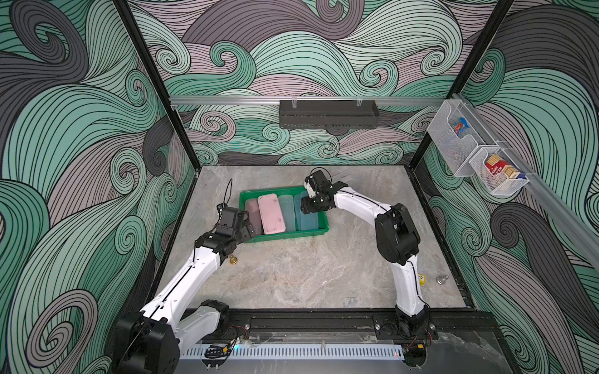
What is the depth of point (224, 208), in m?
0.641
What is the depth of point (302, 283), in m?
0.848
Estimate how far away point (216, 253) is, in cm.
54.6
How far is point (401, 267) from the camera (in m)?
0.575
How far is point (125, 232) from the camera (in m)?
0.751
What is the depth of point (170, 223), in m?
1.025
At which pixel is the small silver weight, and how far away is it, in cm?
(440, 280), 83.1 cm
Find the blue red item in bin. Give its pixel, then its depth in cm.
(461, 125), 84.7 cm
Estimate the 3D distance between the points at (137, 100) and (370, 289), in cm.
108.9
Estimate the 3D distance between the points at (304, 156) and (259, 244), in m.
0.533
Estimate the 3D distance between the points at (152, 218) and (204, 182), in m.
0.330
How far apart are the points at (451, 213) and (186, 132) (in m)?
1.275
